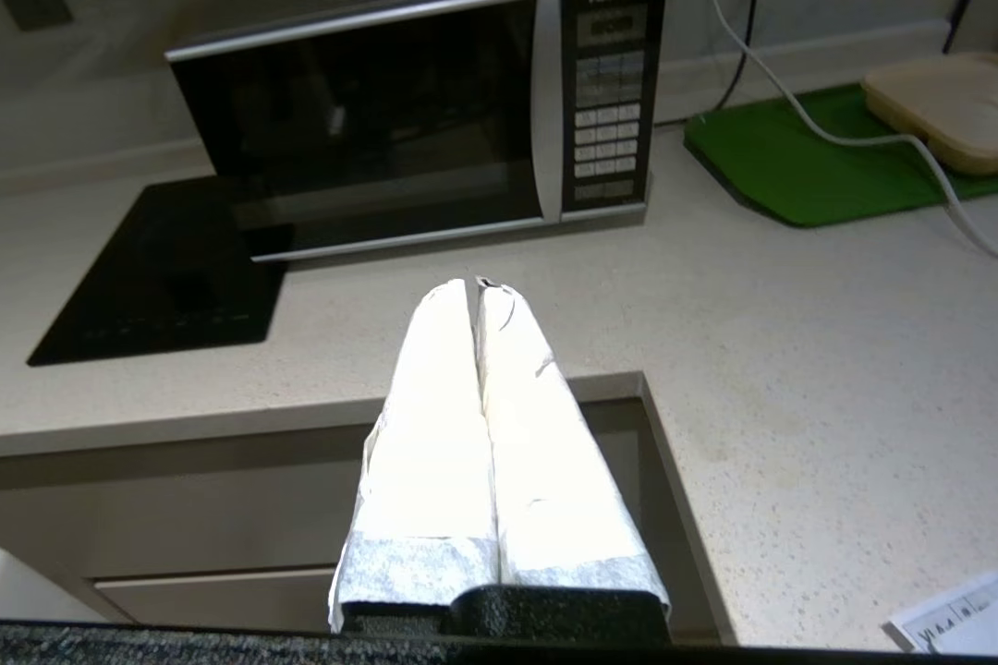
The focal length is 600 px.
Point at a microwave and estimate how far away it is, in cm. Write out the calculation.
Pixel: (408, 123)
Opposite edges: (198, 130), (651, 130)
Size in pixels = 651 - 198 = 453 px
Real size: about 48.3 cm
Depth = focal length * real size / size in pixels = 600 * 48.3 / 453 = 64.0 cm
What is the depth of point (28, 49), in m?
0.95
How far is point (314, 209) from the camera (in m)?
0.70
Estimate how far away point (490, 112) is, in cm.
62.4
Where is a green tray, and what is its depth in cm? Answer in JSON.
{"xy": [820, 183], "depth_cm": 72.4}
